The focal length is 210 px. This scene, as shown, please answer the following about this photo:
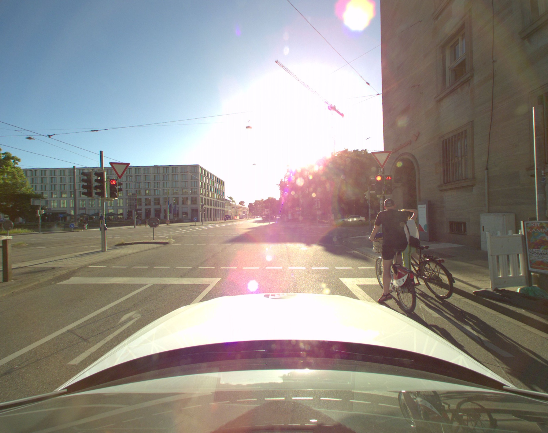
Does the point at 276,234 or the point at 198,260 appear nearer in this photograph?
the point at 198,260

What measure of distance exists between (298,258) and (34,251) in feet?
43.3

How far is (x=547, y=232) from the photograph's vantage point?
11.2 feet

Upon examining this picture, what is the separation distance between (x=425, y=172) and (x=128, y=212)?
95.5 m

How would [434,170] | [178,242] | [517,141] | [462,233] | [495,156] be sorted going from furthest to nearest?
[178,242], [434,170], [462,233], [495,156], [517,141]

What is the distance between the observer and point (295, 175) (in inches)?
1944

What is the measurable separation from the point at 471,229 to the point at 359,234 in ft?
27.9

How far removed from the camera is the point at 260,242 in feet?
41.2

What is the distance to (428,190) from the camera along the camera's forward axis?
10283 mm

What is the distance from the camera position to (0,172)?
3895 cm

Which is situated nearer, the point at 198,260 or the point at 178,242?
the point at 198,260

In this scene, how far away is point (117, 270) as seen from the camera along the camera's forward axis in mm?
6099

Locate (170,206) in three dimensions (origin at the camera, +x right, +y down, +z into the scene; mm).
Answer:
(-39924, -3207, 76477)

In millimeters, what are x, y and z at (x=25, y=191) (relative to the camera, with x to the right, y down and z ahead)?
(-45884, -4354, 37345)

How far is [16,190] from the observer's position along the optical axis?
3598cm

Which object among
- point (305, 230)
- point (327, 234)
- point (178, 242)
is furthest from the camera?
point (305, 230)

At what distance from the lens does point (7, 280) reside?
4883 mm

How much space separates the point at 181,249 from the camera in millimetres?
9758

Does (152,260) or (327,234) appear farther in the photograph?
(327,234)

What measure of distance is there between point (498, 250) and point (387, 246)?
2.03 m

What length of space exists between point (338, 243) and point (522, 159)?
7.57 m

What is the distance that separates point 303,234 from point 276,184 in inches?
1431

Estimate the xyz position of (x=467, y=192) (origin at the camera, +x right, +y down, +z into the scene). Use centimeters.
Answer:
(751, -91, 811)
